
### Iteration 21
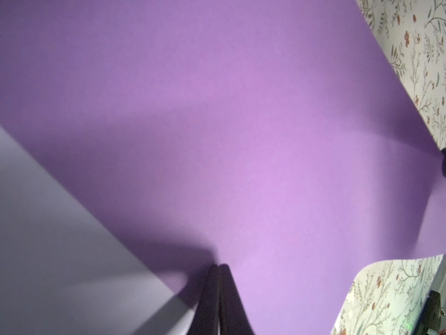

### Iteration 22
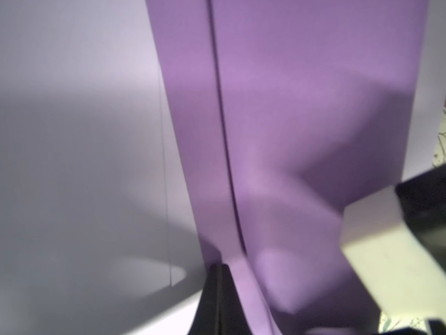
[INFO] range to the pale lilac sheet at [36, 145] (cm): 6.0
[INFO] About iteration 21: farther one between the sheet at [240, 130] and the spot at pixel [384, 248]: spot at pixel [384, 248]
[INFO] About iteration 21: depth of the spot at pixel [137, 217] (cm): 7.6
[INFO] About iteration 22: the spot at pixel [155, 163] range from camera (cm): 7.6
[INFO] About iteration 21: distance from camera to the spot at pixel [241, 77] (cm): 9.3
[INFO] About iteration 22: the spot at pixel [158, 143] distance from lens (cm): 7.5
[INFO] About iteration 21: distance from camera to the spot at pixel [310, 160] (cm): 12.6
